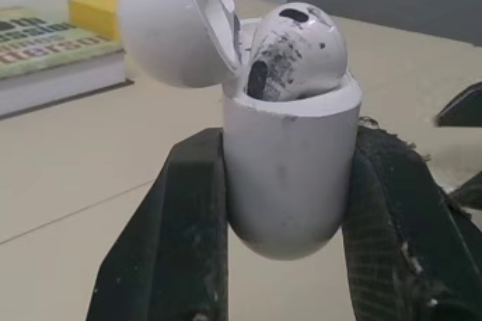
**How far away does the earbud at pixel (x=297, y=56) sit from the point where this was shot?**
0.077 m.

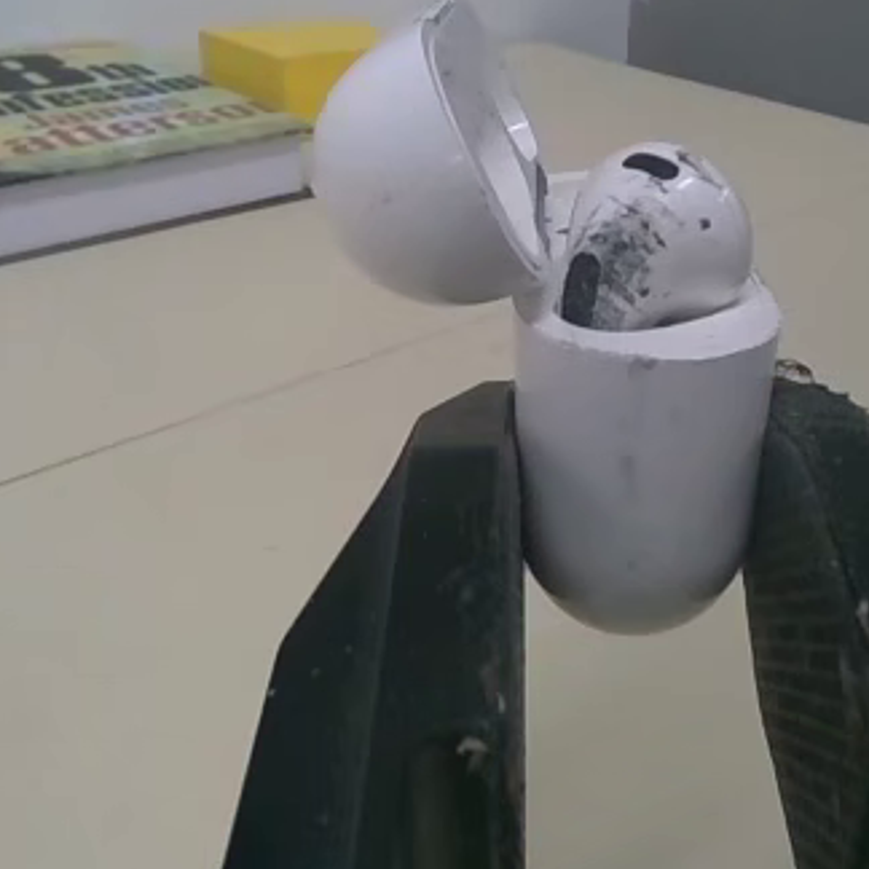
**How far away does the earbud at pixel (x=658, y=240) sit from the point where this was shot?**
0.075 m.

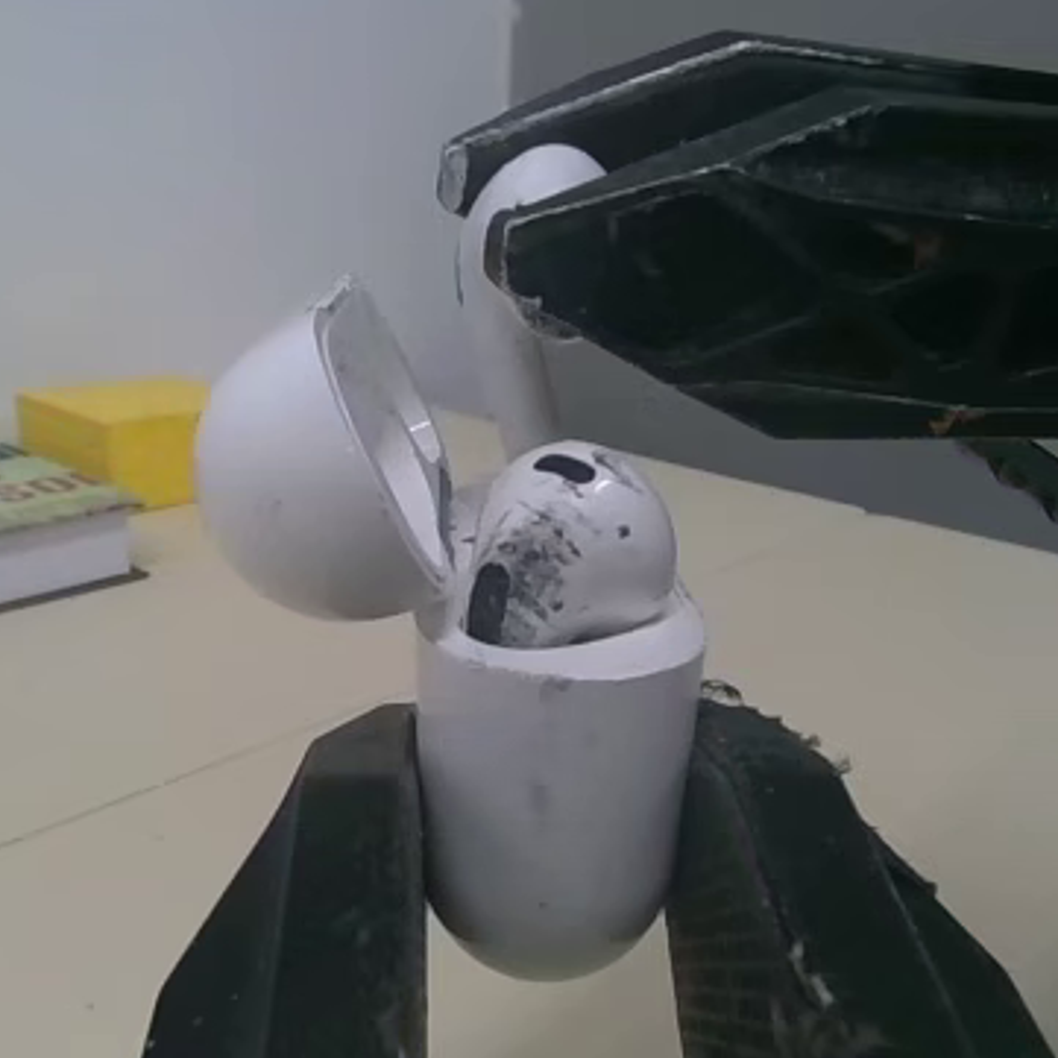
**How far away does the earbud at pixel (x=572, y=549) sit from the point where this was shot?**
0.075 m.

